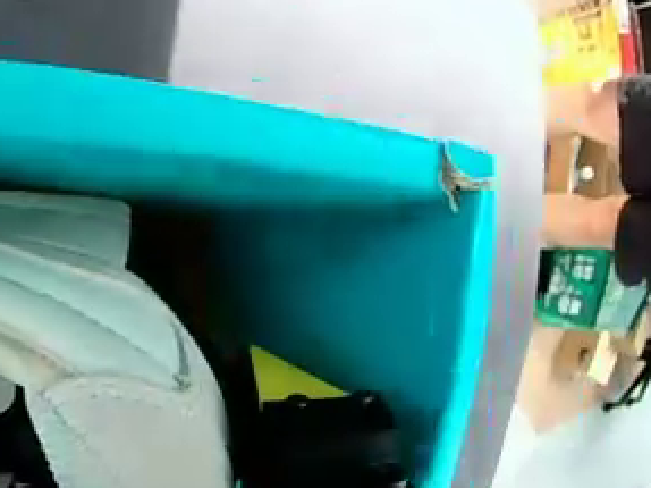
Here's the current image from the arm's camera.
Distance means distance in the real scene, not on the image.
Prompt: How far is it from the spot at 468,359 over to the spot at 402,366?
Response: 1.4 centimetres.

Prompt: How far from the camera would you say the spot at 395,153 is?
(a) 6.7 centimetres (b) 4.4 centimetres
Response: (a)

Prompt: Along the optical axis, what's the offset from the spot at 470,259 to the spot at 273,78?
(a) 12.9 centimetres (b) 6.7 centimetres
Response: (a)

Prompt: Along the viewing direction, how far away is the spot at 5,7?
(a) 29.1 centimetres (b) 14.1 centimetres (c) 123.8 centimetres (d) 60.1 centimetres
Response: (b)

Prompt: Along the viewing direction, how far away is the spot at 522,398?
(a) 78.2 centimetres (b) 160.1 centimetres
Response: (b)

